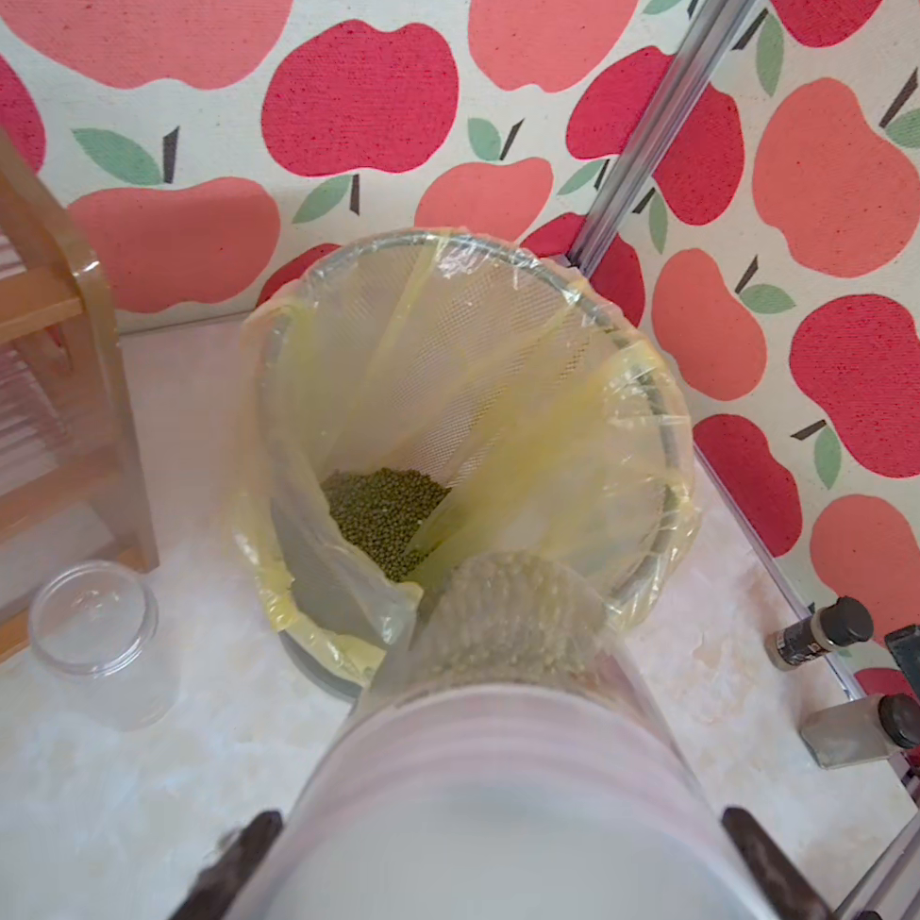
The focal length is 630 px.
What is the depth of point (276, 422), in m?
0.28
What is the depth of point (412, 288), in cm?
38.7
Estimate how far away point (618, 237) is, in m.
0.86
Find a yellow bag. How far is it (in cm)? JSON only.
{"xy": [439, 357], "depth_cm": 44.2}
